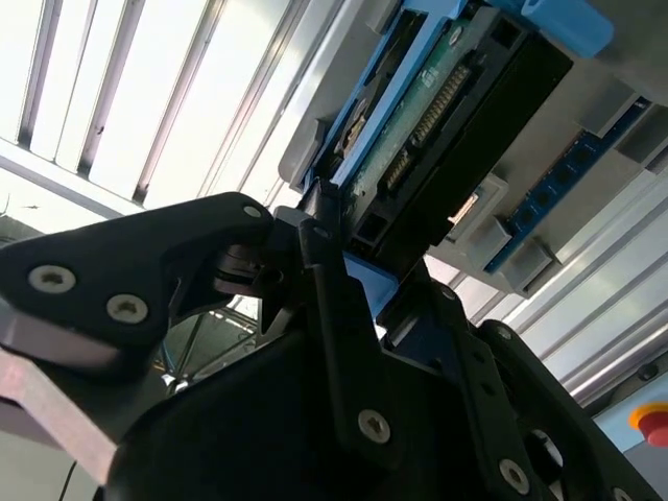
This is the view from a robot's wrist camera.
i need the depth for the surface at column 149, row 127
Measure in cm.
27.1cm
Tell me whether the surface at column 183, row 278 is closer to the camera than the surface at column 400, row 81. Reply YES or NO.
YES
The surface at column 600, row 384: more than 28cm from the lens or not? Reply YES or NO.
YES
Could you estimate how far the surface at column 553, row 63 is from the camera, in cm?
9.8cm
